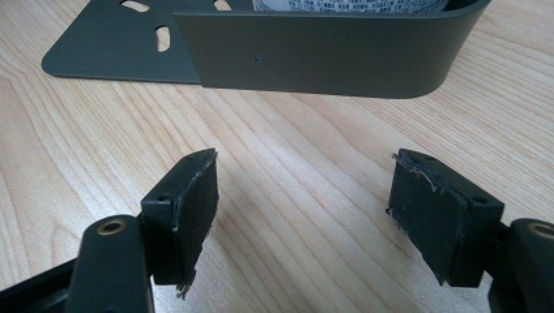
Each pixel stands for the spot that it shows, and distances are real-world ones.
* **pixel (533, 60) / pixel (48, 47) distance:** 0.27 m.
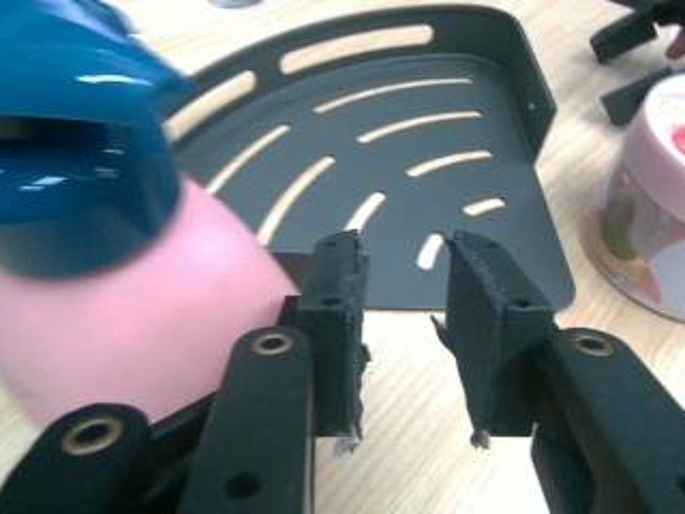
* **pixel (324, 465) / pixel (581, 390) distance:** 0.13 m.
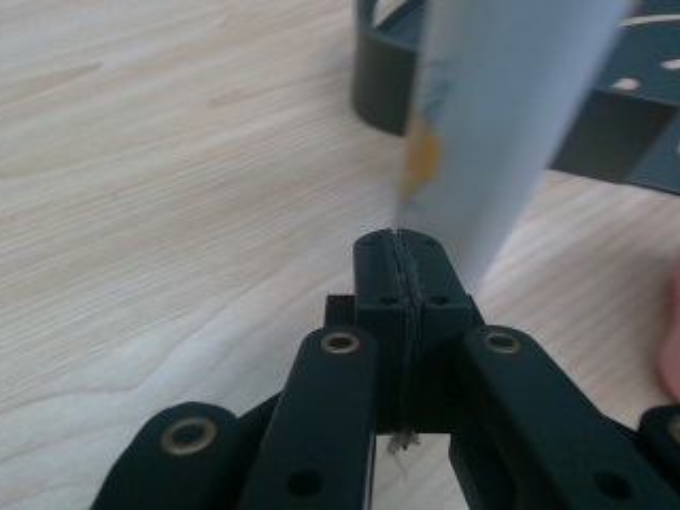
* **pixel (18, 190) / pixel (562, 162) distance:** 0.22 m.
